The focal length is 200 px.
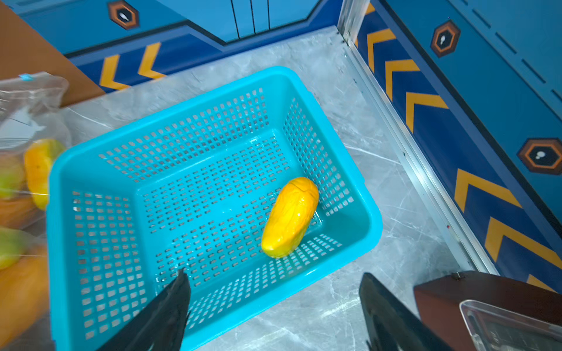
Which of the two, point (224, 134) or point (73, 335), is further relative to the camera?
point (224, 134)

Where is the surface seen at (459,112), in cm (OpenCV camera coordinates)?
(29.8, -8.8, 31.8)

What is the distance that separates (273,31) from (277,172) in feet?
1.054

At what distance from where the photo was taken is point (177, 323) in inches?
3.35

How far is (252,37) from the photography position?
17.78 inches

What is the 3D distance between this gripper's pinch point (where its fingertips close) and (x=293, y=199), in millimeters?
184

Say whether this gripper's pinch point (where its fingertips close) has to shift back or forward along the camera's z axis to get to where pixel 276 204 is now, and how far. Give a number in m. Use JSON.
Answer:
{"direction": "forward", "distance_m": 0.193}

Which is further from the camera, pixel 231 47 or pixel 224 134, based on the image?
pixel 231 47

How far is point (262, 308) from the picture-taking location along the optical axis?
0.196 m

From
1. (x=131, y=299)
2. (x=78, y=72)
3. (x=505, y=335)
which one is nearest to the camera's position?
(x=505, y=335)

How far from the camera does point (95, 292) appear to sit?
0.754ft

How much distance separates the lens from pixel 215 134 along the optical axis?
33.3 cm

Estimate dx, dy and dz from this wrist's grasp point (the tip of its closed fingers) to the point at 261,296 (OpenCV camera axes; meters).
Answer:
(-0.015, 0.068, 0.105)

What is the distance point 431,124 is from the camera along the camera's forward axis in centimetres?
37.1

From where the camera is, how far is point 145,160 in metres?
0.310

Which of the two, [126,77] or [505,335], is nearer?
[505,335]

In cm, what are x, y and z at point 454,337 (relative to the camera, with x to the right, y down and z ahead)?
(21.3, 18.3, 23.3)

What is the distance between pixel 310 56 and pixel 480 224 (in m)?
0.437

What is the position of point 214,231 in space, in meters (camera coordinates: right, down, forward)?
(-0.099, 0.091, 0.320)

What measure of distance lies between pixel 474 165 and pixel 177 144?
480 mm

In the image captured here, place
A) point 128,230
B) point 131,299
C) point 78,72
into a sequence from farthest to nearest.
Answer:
point 78,72, point 128,230, point 131,299

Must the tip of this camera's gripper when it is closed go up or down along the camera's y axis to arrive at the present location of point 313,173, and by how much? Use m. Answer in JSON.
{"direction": "up", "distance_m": 0.048}

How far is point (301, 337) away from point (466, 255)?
0.944 feet

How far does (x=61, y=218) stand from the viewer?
0.755 ft

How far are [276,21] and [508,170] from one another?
47.9cm

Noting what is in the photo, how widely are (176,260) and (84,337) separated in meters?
0.117

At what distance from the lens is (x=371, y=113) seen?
15.16 inches
